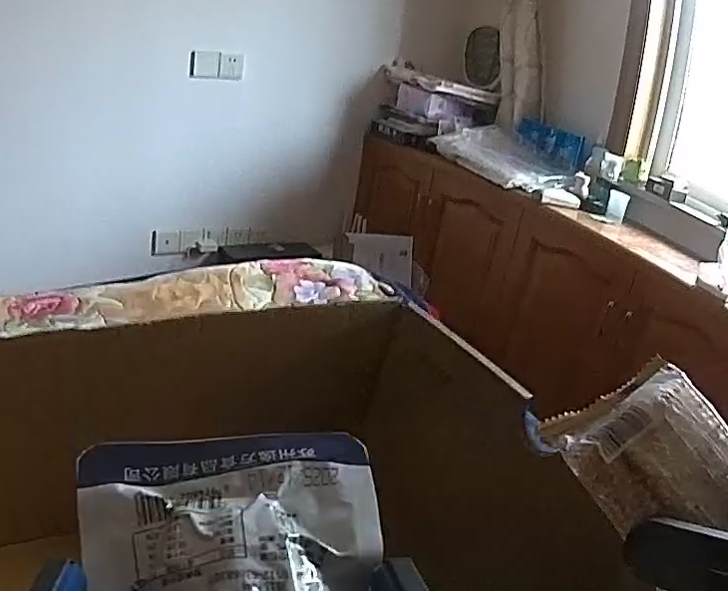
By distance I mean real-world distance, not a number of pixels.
Query: What's the length of the vector from the point at (420, 405) to the point at (565, 137)? Tell me briefly.
Result: I'd say 1.72 metres.
Query: Length of the straight line joining the point at (464, 285) and the point at (198, 176)? Tell me briefly.
Result: Approximately 0.90 metres.
Query: For this image, determine the depth of the point at (198, 176). Tell me briefly.
Result: Maybe 1.92 metres.
Query: The point at (234, 130) or the point at (420, 405): which one is farther away from the camera? Tell me briefly.
Result: The point at (234, 130) sits farther back.
Query: From the point at (310, 25), how far is the point at (400, 105)? Tell me briefly.
Result: They're about 0.41 metres apart.
